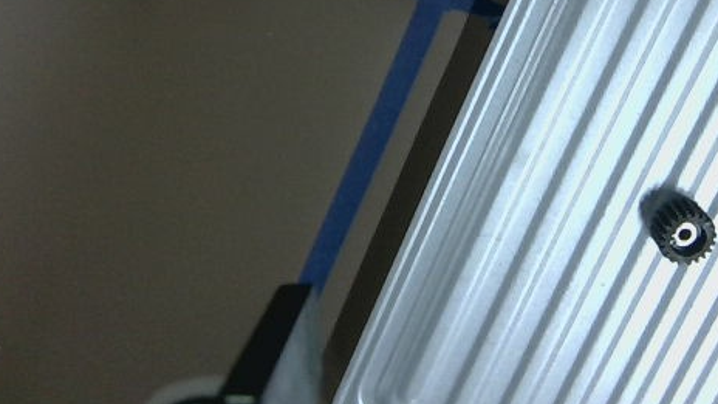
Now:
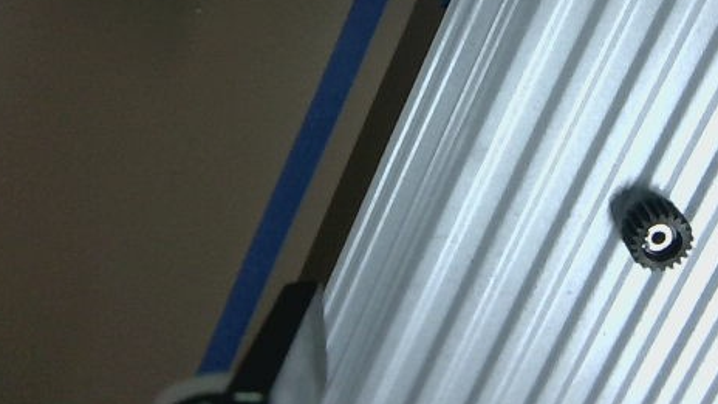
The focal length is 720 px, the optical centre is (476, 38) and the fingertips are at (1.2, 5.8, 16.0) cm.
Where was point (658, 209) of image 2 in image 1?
[684, 209]
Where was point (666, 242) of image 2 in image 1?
[691, 238]
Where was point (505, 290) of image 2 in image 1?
[544, 282]
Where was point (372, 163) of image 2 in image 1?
[426, 168]
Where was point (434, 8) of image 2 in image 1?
[481, 29]
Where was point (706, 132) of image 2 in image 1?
out of view
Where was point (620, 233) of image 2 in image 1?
[650, 230]
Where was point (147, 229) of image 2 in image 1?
[217, 231]
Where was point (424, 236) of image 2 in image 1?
[472, 234]
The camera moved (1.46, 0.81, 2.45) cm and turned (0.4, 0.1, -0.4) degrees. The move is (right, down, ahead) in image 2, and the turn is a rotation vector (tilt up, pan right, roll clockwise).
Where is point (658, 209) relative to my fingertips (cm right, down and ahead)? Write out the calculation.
Same point in image 1: (684, 209)
Lens distortion: small
Without the rotation = (684, 209) rotated by (-0.4, -0.1, 0.4) degrees = (682, 216)
Parallax in x = 682 − 658 = 24 px
Pixels from centre = 682 − 476 = 206 px
Depth = (focal length × move right − pixels from centre × move ahead) ÷ parallax = (720 × 1.46 − 206 × 2.45) ÷ 24 = (1051.2 − 504.7) ÷ 24 = 546.5 ÷ 24 = 22.8 cm
Right of the camera = (x − centre x) × depth ÷ focal length = (658 − 476) × 22.8 ÷ 720 = 5.8 cm
Down from the camera = (y − centre y) × depth ÷ focal length = (209 − 38) × 22.8 ÷ 720 = 5.4 cm
Offset = (right, down, depth) − fingertips = (5.8, 5.4, 22.8) − (1.2, 5.8, 16.0) = (4.6, -0.4, 6.8) cm
Between the fingers? no
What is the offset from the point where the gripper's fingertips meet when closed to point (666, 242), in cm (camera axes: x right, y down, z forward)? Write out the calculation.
Same point in image 1: (691, 238)
Lens distortion: small
Without the rotation = (691, 238) rotated by (-0.4, -0.1, 0.4) degrees = (689, 245)
Parallax in x = 689 − 666 = 23 px
Pixels from centre = 689 − 476 = 213 px
Depth = (focal length × move right − pixels from centre × move ahead) ÷ parallax = (720 × 1.46 − 213 × 2.45) ÷ 23 = (1051.2 − 521.85) ÷ 23 = 529.35 ÷ 23 = 23.0 cm
Right of the camera = (x − centre x) × depth ÷ focal length = (666 − 476) × 23.0 ÷ 720 = 6.1 cm
Down from the camera = (y − centre y) × depth ÷ focal length = (242 − 38) × 23.0 ÷ 720 = 6.5 cm
Offset = (right, down, depth) − fingertips = (6.1, 6.5, 23.0) − (1.2, 5.8, 16.0) = (4.9, 0.7, 7.0) cm
Between the fingers? no
